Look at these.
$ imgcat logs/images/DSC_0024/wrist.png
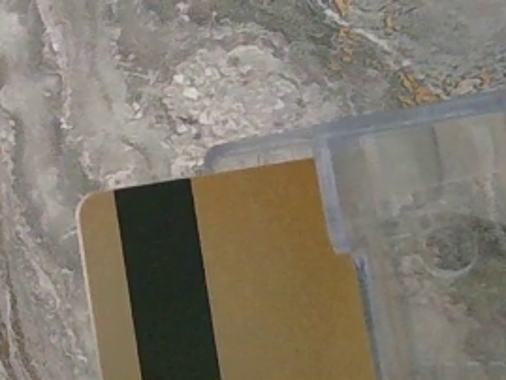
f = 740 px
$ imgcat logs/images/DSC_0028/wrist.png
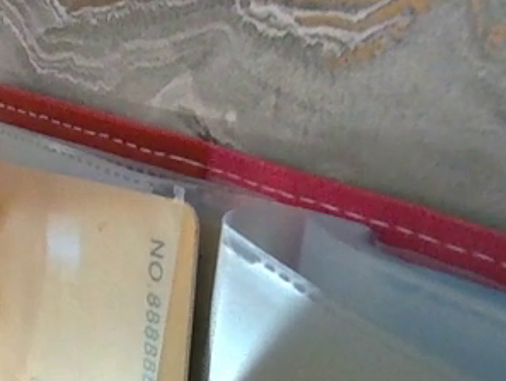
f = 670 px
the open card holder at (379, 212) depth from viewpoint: 8 cm
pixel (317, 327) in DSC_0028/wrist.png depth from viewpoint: 8 cm
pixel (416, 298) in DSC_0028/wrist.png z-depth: 7 cm
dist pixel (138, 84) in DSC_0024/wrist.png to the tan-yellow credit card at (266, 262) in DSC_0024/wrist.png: 7 cm
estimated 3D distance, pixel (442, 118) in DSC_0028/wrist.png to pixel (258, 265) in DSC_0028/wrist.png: 3 cm
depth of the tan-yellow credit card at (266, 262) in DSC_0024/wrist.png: 10 cm
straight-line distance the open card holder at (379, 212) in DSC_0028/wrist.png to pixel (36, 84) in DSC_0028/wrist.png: 7 cm
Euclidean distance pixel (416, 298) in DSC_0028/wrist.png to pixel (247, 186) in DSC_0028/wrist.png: 3 cm
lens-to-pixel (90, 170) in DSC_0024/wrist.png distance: 15 cm
